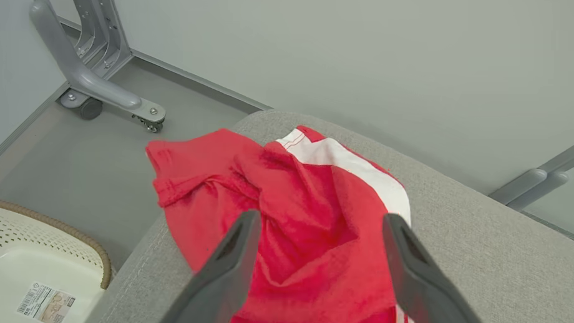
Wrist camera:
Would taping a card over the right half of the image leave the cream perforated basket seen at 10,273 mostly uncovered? yes
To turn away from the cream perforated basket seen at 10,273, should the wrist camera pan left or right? right
